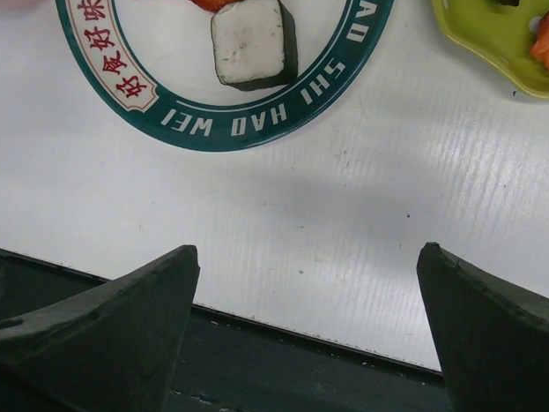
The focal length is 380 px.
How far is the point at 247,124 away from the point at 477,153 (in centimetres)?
12.9

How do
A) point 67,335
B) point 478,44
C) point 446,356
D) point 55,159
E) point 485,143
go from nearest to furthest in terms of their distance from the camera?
point 67,335 < point 446,356 < point 478,44 < point 485,143 < point 55,159

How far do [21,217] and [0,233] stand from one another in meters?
0.026

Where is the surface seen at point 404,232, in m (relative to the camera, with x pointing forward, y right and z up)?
(0.217, 0.077, -0.016)

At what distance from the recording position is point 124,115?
0.768 ft

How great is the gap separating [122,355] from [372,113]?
0.175m

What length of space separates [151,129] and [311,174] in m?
0.098

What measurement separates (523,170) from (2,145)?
349 mm

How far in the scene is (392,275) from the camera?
0.223 m

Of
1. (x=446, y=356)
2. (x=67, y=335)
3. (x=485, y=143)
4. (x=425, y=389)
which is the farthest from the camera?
(x=425, y=389)

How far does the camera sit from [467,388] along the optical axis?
100 mm

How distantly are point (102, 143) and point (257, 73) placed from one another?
0.432 feet

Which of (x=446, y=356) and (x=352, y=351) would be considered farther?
(x=352, y=351)

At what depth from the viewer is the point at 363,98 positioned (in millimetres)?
213

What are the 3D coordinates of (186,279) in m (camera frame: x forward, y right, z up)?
(0.138, -0.031, -0.026)

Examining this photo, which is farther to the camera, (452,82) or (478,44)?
(452,82)

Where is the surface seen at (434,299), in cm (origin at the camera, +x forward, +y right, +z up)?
(12.6, 5.6, -3.2)

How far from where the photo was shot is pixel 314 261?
23.7 centimetres

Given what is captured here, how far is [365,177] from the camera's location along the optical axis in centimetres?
22.0

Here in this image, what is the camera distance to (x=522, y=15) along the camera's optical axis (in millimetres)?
176

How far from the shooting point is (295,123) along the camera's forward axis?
0.204 meters

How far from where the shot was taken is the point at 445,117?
0.201 m
